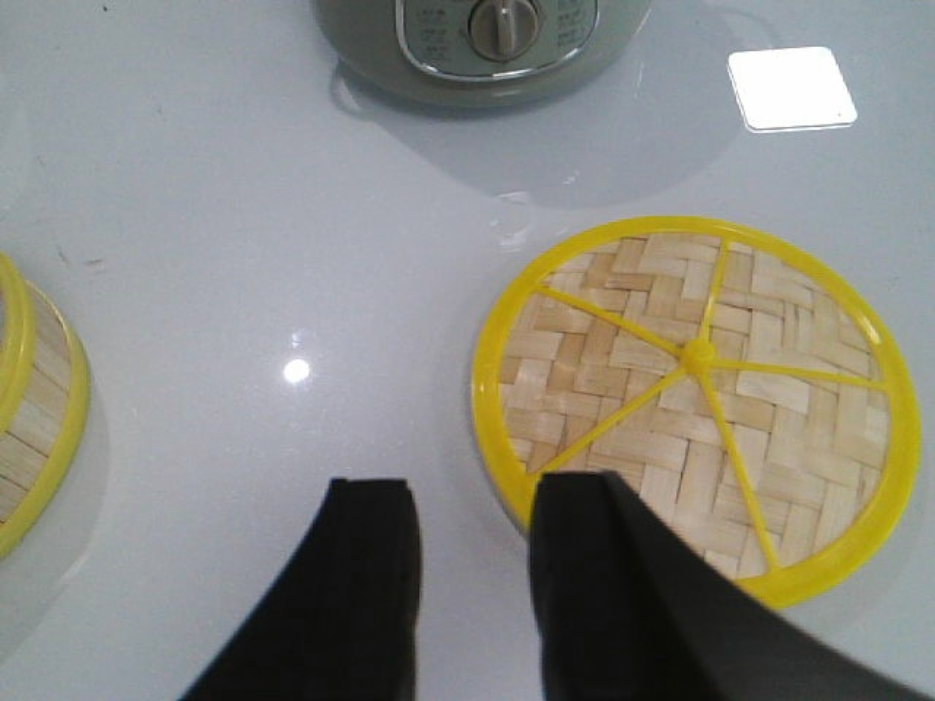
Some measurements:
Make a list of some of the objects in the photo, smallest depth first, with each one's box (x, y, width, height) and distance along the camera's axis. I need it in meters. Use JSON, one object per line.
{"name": "yellow bamboo steamer lid", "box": [472, 218, 448, 388], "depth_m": 0.346}
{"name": "yellow bamboo steamer lid", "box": [0, 254, 89, 302], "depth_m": 0.368}
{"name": "white square", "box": [728, 47, 130, 84], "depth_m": 0.503}

